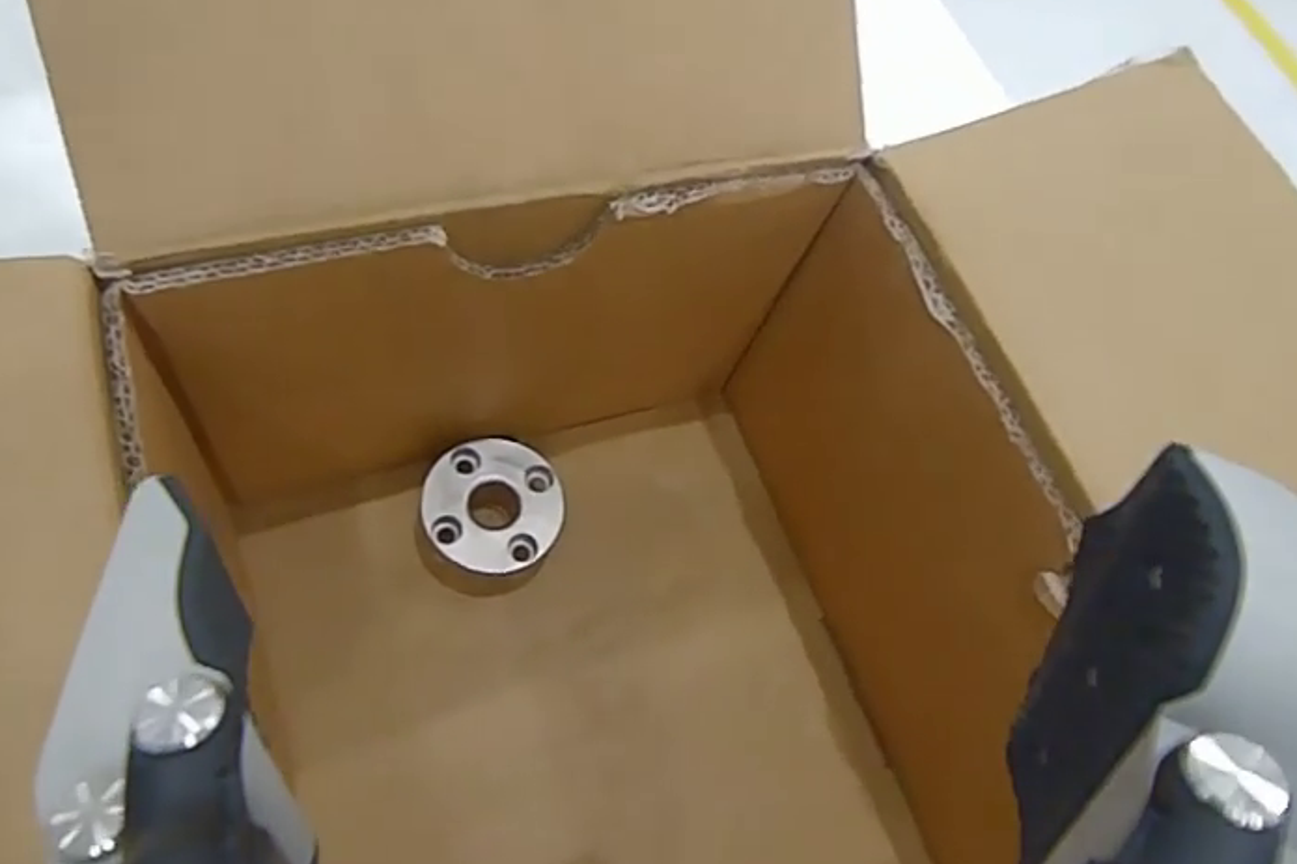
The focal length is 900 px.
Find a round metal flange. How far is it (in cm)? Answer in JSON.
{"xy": [489, 502], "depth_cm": 37.2}
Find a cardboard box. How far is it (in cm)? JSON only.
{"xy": [456, 71], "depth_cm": 24.9}
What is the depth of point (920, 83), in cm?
55.9
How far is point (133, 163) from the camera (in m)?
0.223
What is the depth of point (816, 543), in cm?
38.3
